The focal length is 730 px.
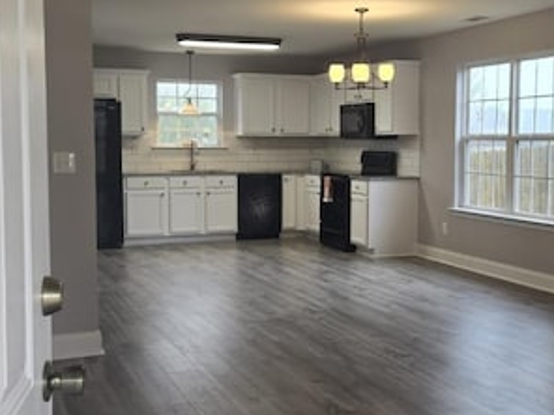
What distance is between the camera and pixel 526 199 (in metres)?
6.79

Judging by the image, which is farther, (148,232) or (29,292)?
(148,232)

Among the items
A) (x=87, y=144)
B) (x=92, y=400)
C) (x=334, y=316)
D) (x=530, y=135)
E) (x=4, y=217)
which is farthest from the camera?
(x=530, y=135)

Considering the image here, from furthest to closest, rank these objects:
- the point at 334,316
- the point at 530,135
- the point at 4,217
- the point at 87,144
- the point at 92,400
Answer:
the point at 530,135 → the point at 334,316 → the point at 87,144 → the point at 92,400 → the point at 4,217

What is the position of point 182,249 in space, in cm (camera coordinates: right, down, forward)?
(-114, 50, 881)

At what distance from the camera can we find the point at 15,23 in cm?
94

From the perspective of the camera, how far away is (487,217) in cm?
710

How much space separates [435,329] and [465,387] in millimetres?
1177

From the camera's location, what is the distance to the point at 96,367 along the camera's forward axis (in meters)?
4.24

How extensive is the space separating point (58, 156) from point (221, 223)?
5.20m

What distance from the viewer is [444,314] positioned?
18.0 ft

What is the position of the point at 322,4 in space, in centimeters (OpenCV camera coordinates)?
(39, -172, 609)

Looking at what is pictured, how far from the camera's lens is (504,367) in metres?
4.23

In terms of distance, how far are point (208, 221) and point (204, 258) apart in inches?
51.8

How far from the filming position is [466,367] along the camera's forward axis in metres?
4.25

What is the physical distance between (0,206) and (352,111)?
8058 millimetres

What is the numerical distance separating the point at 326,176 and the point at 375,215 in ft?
3.40

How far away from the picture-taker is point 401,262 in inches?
309

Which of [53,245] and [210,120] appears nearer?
[53,245]

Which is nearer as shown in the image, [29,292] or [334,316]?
[29,292]

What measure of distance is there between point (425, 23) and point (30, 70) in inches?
257

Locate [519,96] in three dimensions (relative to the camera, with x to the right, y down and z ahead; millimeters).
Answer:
(2303, -1059, 6809)

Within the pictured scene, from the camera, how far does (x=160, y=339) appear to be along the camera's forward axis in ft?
15.9
